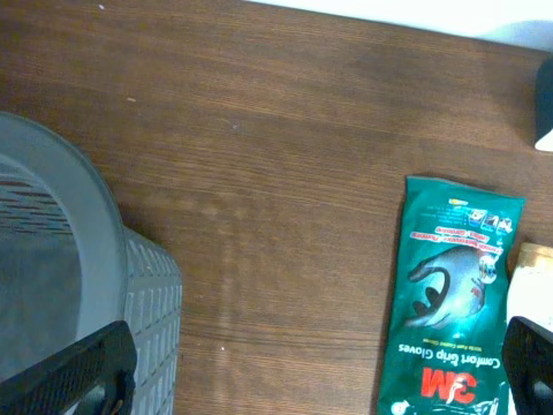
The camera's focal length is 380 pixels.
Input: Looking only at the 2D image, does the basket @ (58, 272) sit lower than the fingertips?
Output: no
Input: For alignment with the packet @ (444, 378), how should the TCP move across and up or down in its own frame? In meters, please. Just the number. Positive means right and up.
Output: (0.133, -0.271)
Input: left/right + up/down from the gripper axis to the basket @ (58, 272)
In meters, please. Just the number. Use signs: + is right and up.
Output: (-0.282, -0.164)
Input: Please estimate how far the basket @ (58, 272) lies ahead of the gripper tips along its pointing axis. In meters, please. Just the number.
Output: 0.254
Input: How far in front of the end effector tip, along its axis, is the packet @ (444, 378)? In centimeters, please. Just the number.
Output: 21.1
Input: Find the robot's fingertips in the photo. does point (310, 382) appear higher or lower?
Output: lower
